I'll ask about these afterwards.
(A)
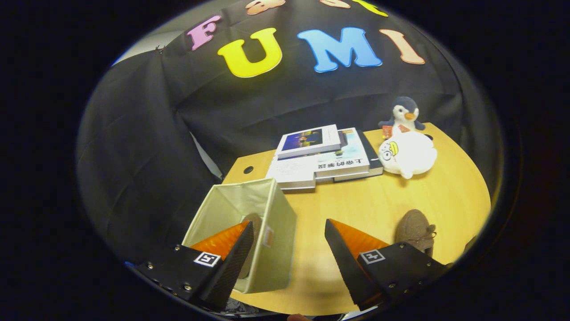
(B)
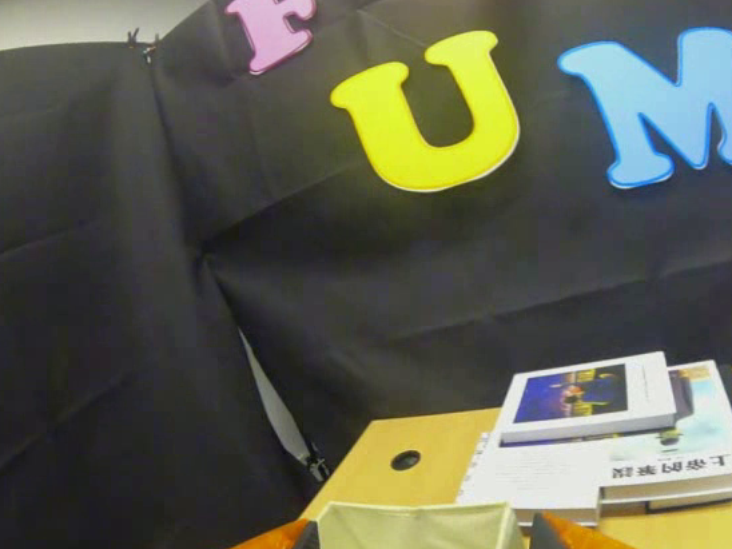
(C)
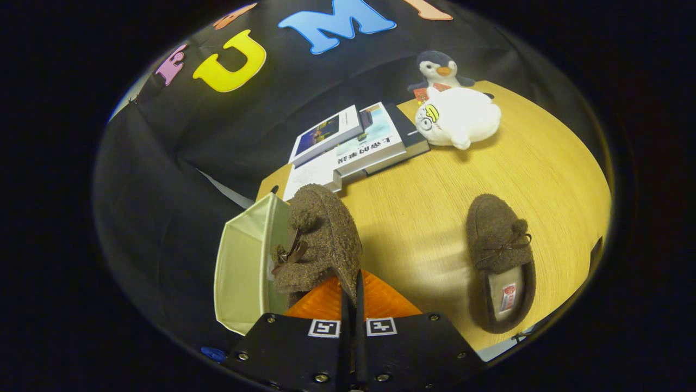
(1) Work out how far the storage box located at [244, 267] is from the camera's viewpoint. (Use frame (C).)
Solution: Around 31.9 centimeters
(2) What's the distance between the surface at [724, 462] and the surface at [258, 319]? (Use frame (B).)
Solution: Around 95.0 centimeters
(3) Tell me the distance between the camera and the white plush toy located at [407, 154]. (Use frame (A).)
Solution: Around 30.8 centimeters
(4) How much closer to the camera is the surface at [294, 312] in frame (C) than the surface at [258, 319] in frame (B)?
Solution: 93.3 centimeters
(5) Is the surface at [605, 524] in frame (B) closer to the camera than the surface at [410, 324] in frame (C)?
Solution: No
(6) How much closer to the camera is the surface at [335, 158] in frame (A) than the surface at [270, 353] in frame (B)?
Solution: 61.0 centimeters
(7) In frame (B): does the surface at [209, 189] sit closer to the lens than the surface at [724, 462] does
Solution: No
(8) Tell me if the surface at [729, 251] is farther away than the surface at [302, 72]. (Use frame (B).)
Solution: No
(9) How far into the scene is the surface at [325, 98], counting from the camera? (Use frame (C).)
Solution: Around 56.0 centimeters
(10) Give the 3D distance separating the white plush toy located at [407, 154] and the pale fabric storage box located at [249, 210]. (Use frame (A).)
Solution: Around 49.5 centimeters
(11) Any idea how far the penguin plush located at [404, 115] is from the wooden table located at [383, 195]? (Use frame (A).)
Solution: Around 30.8 centimeters
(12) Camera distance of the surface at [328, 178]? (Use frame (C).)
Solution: Around 37.7 centimeters
